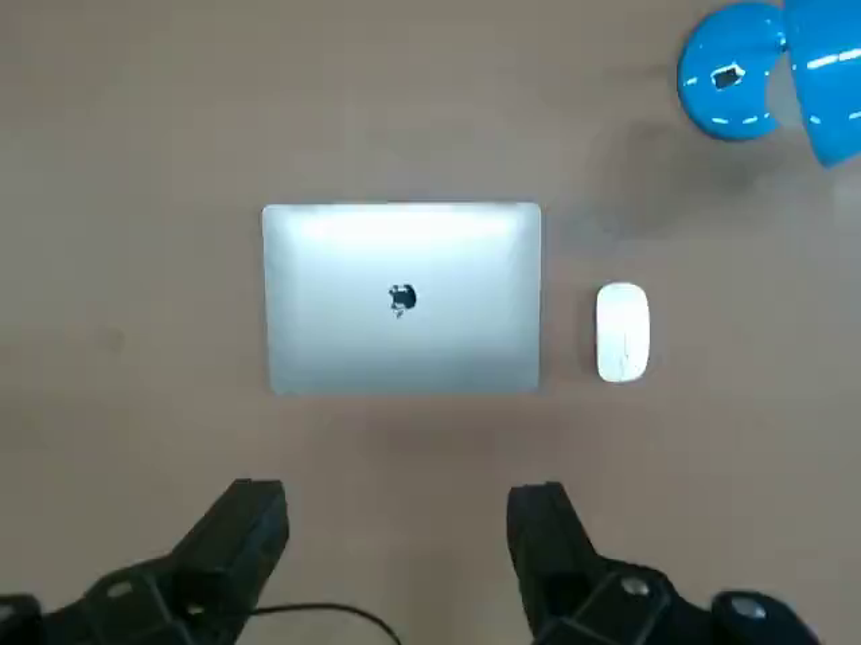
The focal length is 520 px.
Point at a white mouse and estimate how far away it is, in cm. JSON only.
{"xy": [622, 333], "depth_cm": 57.9}
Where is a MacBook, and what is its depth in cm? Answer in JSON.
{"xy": [402, 300], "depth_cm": 57.9}
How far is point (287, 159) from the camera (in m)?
0.57
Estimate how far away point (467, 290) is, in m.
0.58
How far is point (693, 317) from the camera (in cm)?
59.4
